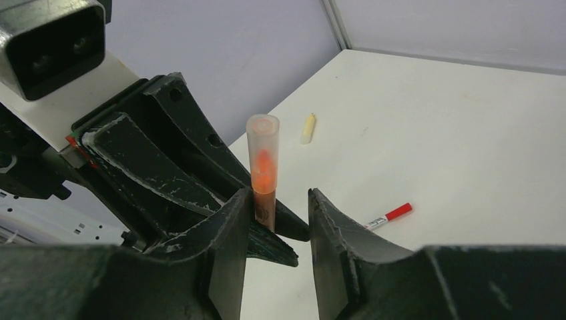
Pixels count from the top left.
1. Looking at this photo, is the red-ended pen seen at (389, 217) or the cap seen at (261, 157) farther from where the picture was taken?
red-ended pen
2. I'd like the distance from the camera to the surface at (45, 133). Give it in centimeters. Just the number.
13.4
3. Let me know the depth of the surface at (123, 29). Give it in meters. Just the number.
0.636
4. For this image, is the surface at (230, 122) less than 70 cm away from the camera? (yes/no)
no
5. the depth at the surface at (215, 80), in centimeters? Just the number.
78.2
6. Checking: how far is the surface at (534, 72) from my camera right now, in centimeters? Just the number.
52.8
